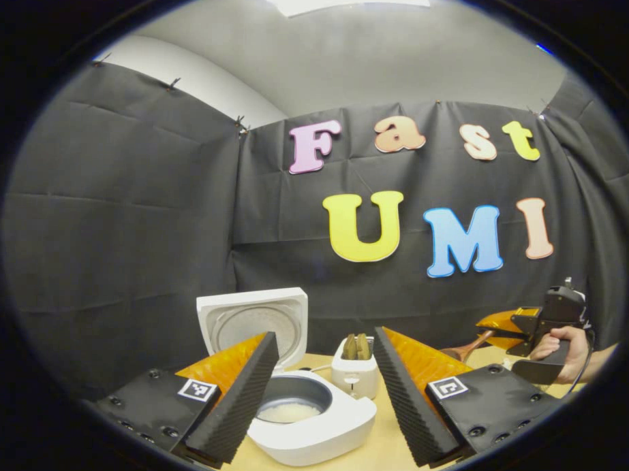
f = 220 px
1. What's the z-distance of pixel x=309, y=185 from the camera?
Around 1070 mm.
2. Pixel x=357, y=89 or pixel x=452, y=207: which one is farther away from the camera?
Pixel x=357, y=89.
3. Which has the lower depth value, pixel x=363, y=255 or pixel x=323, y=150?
Pixel x=363, y=255.
